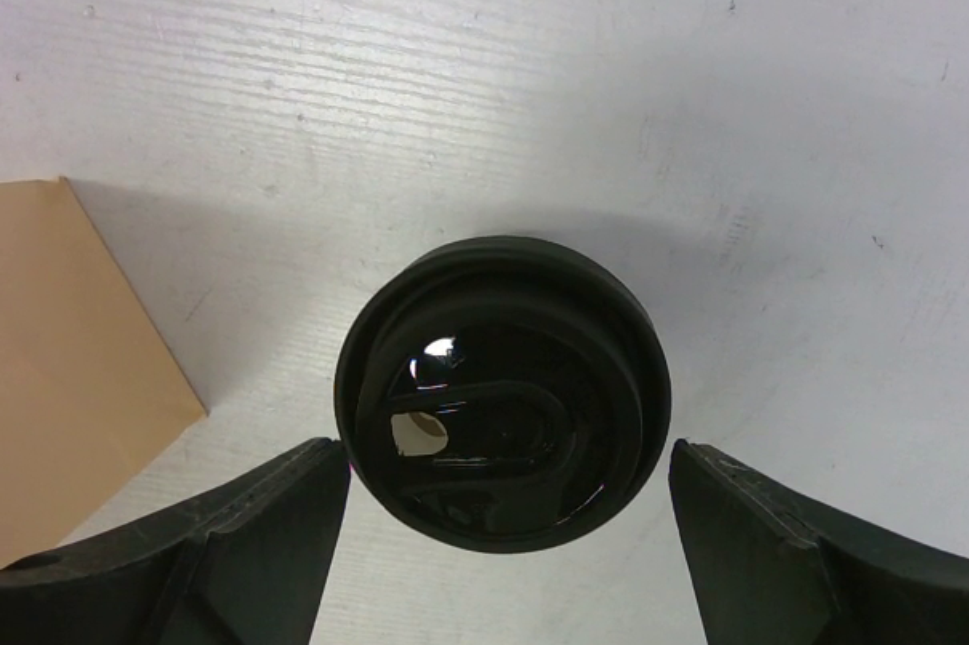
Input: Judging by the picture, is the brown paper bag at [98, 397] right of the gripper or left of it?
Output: left
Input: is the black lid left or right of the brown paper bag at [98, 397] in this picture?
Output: right
